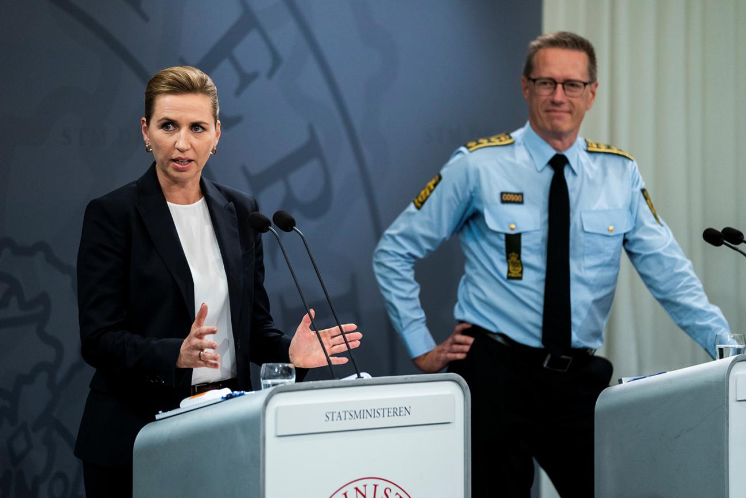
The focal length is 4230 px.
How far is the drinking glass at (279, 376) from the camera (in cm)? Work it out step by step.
Opposite edges: (259, 376), (295, 376)
True size across the line of sight ≈ 7.6 cm
Size in the image = 295 − 259 = 36 px
Depth = focal length × true size / size in the image = 4230 × 7.6 / 36 = 893.0 cm
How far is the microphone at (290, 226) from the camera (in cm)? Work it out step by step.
Opposite edges: (273, 213), (360, 374)
True size across the line of sight ≈ 38.7 cm
Size in the image = √((360 − 273)² + (374 − 213)²) = 183 px
Depth = focal length × true size / size in the image = 4230 × 38.7 / 183 = 894.5 cm
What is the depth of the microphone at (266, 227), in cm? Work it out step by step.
Opposite edges: (249, 214), (334, 373)
True size across the line of sight ≈ 38.4 cm
Size in the image = √((334 − 249)² + (373 − 214)²) = 180 px
Depth = focal length × true size / size in the image = 4230 × 38.4 / 180 = 902.4 cm
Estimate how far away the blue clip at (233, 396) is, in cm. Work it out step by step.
Opposite edges: (222, 398), (245, 392)
True size across the line of sight ≈ 5.1 cm
Size in the image = √((245 − 222)² + (398 − 392)²) = 24 px
Depth = focal length × true size / size in the image = 4230 × 5.1 / 24 = 898.9 cm
